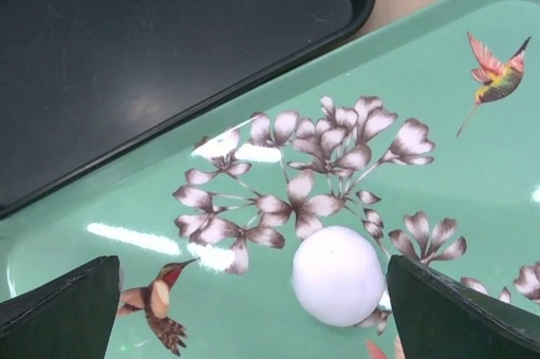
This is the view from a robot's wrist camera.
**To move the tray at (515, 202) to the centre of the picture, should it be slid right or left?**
Left.

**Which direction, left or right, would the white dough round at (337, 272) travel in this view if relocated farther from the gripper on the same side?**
Right.

